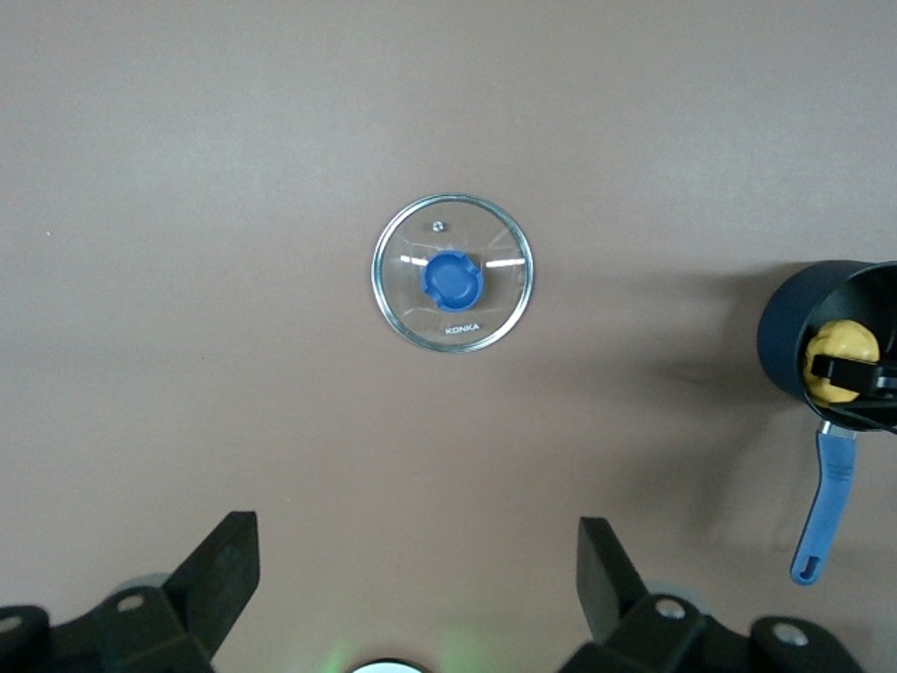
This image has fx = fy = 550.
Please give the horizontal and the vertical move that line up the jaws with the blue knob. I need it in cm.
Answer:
right 1.0 cm, up 9.1 cm
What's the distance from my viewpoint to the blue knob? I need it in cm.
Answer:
53.2 cm
